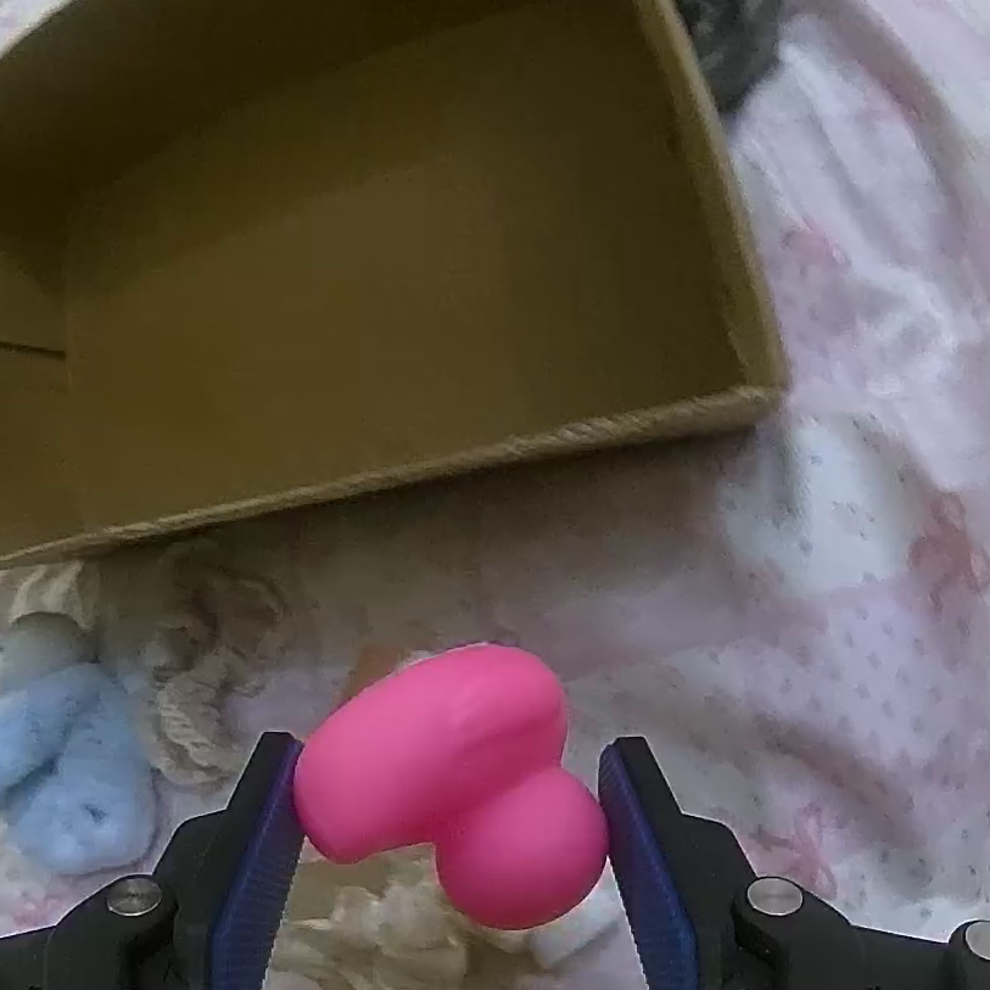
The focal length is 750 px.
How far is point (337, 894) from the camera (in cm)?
16.9
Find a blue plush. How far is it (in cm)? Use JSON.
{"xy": [54, 753], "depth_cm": 23.0}
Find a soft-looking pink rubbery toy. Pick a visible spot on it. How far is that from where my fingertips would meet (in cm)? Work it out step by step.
Where the fingertips would meet: pixel (464, 773), depth ~ 12.9 cm
Soft-looking pink rubbery toy: pixel (447, 753), depth ~ 9.9 cm
Forward = object depth - fingertip depth = 9.9 - 12.9 = -3.0 cm
Right of the fingertips ~ -0.3 cm
Down from the fingertips ~ -1.2 cm
Distance = sqrt(forward**2 + right**2 + down**2) = sqrt((-3.0)**2 + (-0.3)**2 + (-1.2)**2) = 3.2 cm
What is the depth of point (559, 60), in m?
0.221
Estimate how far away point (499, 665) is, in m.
0.106
